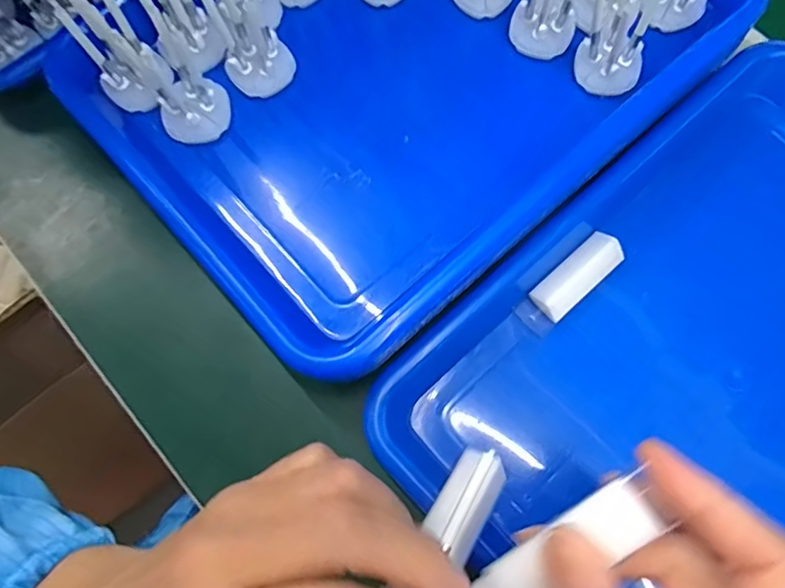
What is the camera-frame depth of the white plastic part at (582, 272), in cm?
30.1
